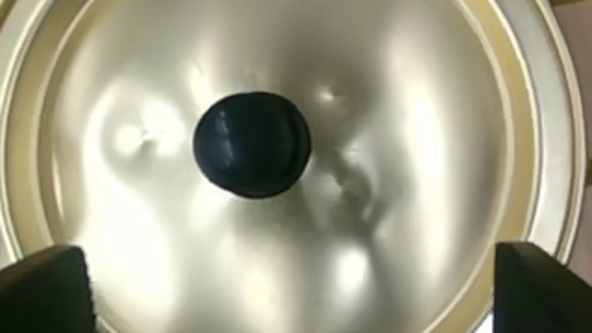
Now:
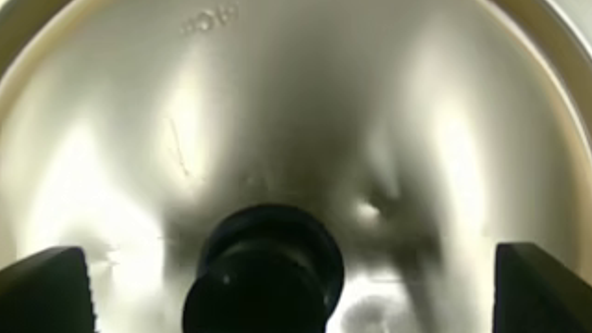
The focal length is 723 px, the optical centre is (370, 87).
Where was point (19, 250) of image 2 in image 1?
[79, 145]
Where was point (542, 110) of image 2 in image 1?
[460, 39]
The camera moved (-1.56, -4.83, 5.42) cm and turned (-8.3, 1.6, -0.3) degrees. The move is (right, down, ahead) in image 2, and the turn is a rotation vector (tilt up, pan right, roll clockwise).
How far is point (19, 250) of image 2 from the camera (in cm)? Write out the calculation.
In image 1: (79, 145)
Lens distortion: small
Without the rotation = (79, 145) rotated by (8.3, -1.6, 0.3) degrees = (56, 39)
Parallax in y = 39 − 250 = -211 px
Pixels from centre = 39 − 87 = -48 px
Depth = (focal length × move down − pixels from centre × move ahead) ÷ parallax = (723 × (-4.83) − (-48) × 5.42) ÷ (-211) = (-3492.09 − (-260.16)) ÷ (-211) = -3231.93 ÷ (-211) = 15.3 cm
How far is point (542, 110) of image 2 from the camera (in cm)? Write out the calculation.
In image 1: (460, 39)
Lens distortion: small
Without the rotation = (460, 39) rotated by (8.3, -1.6, 0.3) degrees = (442, -67)
Parallax in y = -67 − 110 = -177 px
Pixels from centre = -67 − 87 = -154 px
Depth = (focal length × move down − pixels from centre × move ahead) ÷ parallax = (723 × (-4.83) − (-154) × 5.42) ÷ (-177) = (-3492.09 − (-834.68)) ÷ (-177) = -2657.41 ÷ (-177) = 15.0 cm
